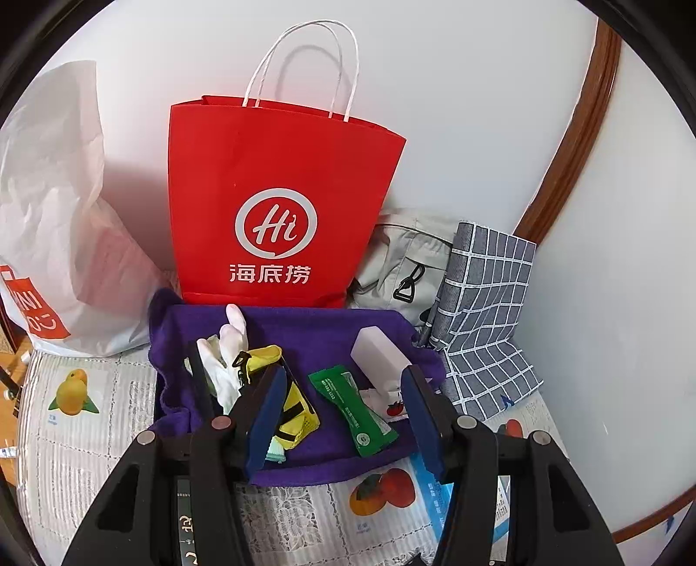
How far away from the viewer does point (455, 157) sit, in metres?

0.388 metres.

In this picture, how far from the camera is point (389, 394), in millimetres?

300 millimetres.

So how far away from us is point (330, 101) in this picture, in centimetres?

27.7 centimetres.

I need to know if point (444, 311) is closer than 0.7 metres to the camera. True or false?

True.

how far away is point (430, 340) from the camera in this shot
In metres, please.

0.384 metres.

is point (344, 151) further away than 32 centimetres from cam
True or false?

False.

